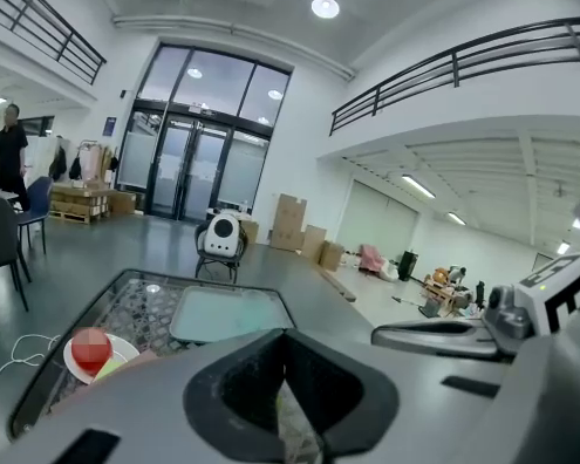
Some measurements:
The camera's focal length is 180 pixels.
[INFO] the tray at (224, 313) distance from viewpoint: 0.48 meters
[INFO] relative depth the spot at (366, 183) wrt the spot at (278, 241): 0.75 meters
[INFO] sensor-to-spot at (386, 204) distance: 5.24 meters
[INFO] the spot at (366, 124) range from camera: 2.86 meters
[INFO] proximity winner the spot at (352, 336) vs the spot at (374, 117): the spot at (352, 336)
[INFO] the spot at (241, 118) distance to camera: 3.76 meters
[INFO] direct distance the spot at (278, 241)–the tray at (224, 313): 3.60 meters
[INFO] est. distance the spot at (366, 124) to the spot at (241, 118): 2.76 meters
